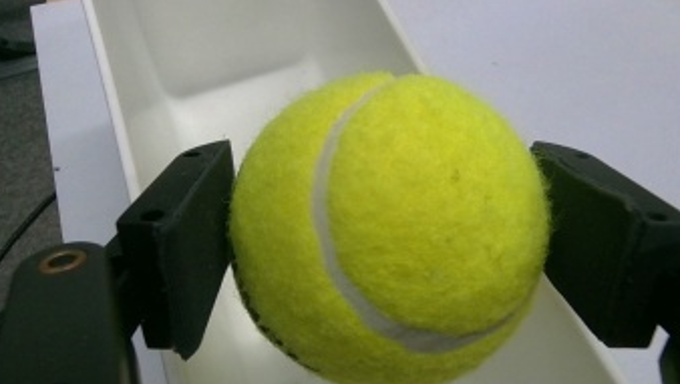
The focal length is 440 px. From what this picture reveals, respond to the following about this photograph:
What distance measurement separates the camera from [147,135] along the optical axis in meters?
0.17

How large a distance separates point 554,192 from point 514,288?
0.04 m

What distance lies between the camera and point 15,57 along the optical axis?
1119 mm

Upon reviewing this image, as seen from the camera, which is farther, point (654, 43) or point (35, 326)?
point (654, 43)

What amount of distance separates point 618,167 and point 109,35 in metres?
0.25

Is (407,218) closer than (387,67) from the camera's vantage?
Yes

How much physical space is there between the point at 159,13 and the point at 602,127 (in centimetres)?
24.4

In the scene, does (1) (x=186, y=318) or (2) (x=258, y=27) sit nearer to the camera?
(1) (x=186, y=318)

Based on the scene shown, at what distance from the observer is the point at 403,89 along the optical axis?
69 millimetres

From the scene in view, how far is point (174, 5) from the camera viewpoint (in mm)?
214

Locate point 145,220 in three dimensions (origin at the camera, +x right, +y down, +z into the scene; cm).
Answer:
(-3.3, 0.5, 7.6)

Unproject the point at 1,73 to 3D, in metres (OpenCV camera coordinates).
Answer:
(-0.835, -0.292, 1.104)

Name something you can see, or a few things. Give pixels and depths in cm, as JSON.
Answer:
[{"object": "ball", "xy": [389, 230], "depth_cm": 6.0}]

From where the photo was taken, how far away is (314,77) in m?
0.25

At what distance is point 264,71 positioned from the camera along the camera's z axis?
25.5 cm

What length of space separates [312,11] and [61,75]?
0.509 feet

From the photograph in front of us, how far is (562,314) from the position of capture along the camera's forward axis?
0.349 feet

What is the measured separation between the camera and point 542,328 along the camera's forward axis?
0.12 meters
